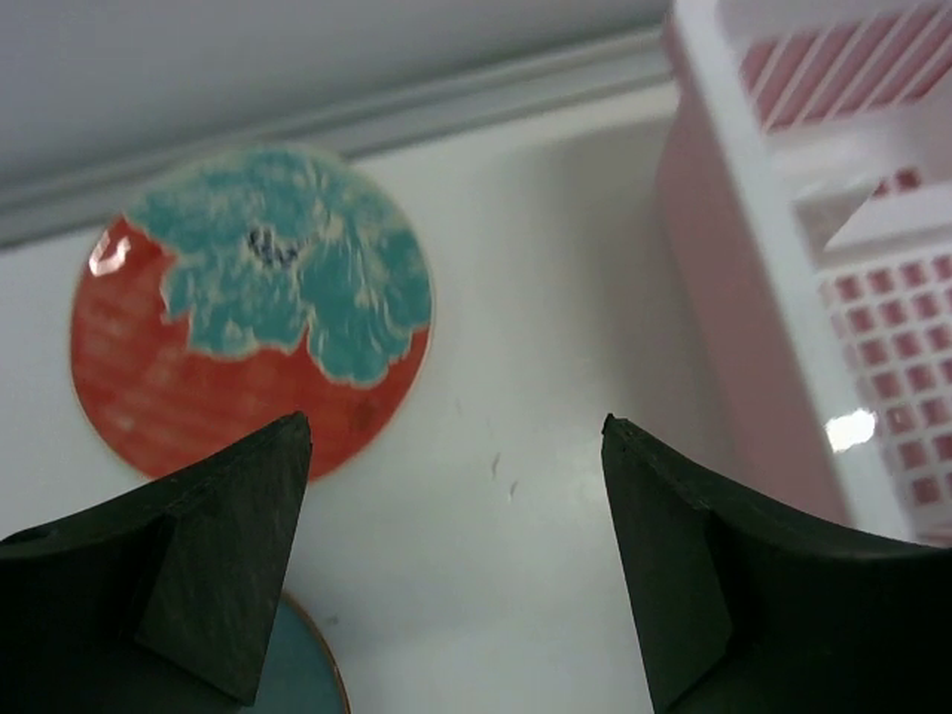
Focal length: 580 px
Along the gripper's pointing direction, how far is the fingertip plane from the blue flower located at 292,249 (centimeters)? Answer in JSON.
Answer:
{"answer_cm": 20.2}
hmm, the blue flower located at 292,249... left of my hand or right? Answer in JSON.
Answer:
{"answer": "left"}
